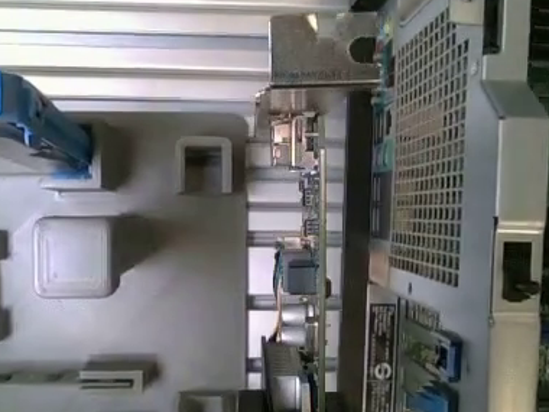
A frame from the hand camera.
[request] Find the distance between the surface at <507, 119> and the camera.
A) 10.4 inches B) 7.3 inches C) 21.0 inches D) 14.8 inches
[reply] B
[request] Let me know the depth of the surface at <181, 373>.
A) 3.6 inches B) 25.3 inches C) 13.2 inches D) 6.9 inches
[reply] C
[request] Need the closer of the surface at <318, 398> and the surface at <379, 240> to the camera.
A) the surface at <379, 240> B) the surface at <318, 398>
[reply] B
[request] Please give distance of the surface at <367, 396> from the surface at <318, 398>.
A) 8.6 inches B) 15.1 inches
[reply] A
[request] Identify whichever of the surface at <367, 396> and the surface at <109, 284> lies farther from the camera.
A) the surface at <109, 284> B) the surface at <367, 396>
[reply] B
